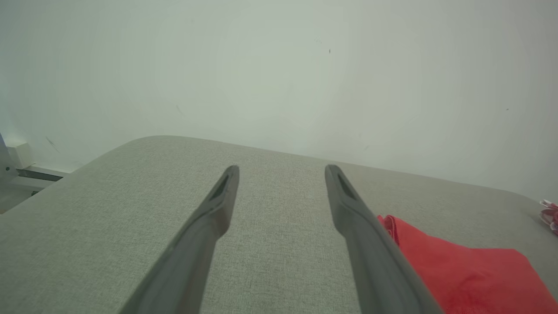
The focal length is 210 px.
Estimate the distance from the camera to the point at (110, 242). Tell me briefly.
22.5 cm.

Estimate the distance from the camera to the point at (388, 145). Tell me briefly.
66.0 cm.

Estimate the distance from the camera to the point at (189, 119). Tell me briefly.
63.8 cm.

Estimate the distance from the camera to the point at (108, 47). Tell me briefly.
55.9 cm.

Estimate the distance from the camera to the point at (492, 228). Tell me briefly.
34.7 cm.

